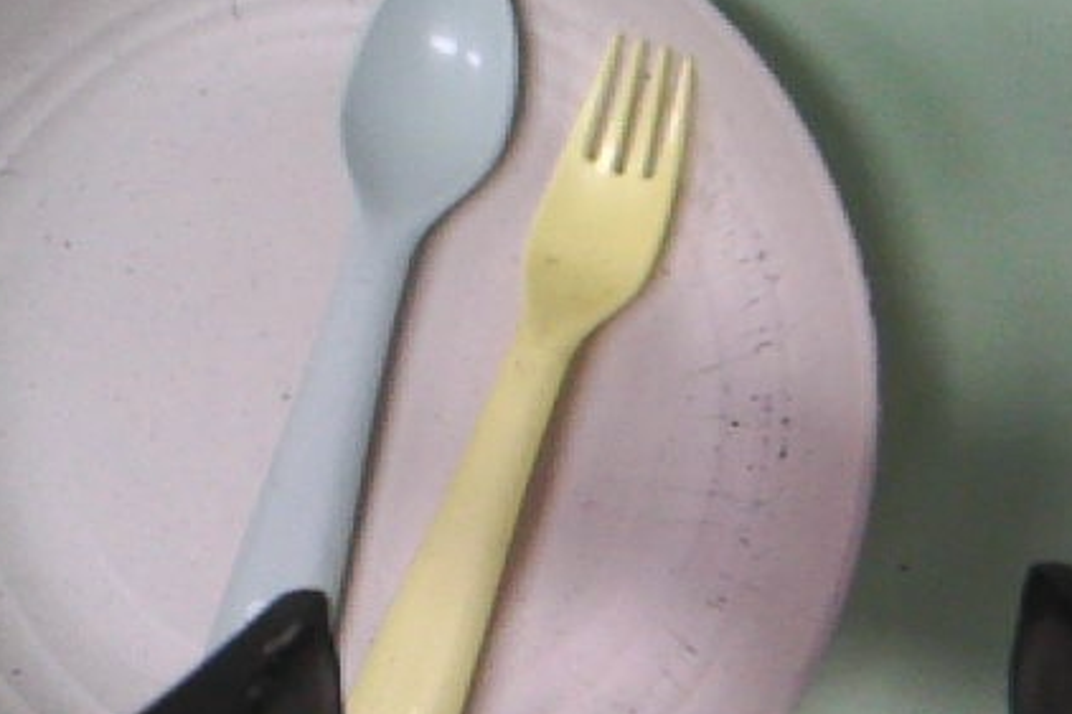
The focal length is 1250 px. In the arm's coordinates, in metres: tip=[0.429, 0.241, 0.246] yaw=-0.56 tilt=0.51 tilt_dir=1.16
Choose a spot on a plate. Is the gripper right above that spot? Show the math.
Plate: pixel (105, 181)
Spot straight below the gripper: (752, 595)
Gap right in the image ≈ -0.122 m
Gap up in the image ≈ 0.082 m
Image right, in the arm's axes = (cos(yaw), sin(yaw)) = (cos(-0.56), sin(-0.56)) = (0.847, -0.531)
Image up, in the arm's axes = (-sin(yaw), cos(yaw)) = (0.531, 0.847)
Move = gap right × image right + gap up × image up = -0.122 × (0.847, -0.531) + 0.082 × (0.531, 0.847) = (-0.060, 0.134) m
New position = tip + move = (0.429, 0.241) + (-0.060, 0.134) = (0.369, 0.375) m
Distance to move = √((-0.060)² + 0.134²) = 0.147 m
Lined up (within 0.02 m)? 0.147 ≥ 0.02, so no
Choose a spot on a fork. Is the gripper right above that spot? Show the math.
Fork: pixel (608, 202)
Spot straight below the gripper: (752, 595)
Gap right in the image ≈ -0.024 m
Gap up in the image ≈ 0.072 m
Image right, in the arm's axes = (cos(yaw), sin(yaw)) = (cos(-0.56), sin(-0.56)) = (0.847, -0.531)
Image up, in the arm's axes = (-sin(yaw), cos(yaw)) = (0.531, 0.847)
Move = gap right × image right + gap up × image up = -0.024 × (0.847, -0.531) + 0.072 × (0.531, 0.847) = (0.018, 0.074) m
New position = tip + move = (0.429, 0.241) + (0.018, 0.074) = (0.447, 0.315) m
Distance to move = √(0.018² + 0.074²) = 0.076 m
Lined up (within 0.02 m)? 0.076 ≥ 0.02, so no
